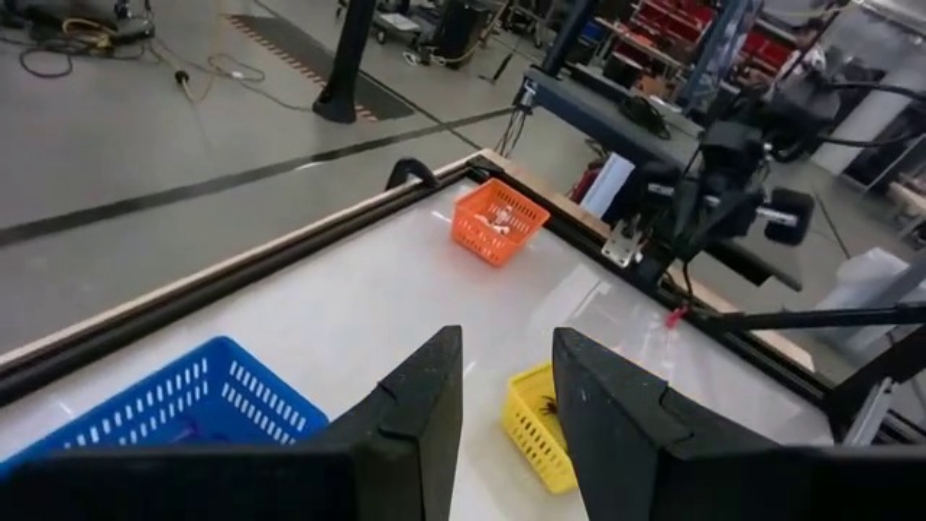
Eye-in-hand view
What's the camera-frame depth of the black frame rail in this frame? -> 35.0 centimetres
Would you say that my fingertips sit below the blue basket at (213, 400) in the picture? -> No
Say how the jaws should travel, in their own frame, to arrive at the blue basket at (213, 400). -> 21.1 centimetres to the left / 16.9 centimetres down / 21.1 centimetres forward
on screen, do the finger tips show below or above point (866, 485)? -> Above
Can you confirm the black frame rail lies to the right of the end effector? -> No
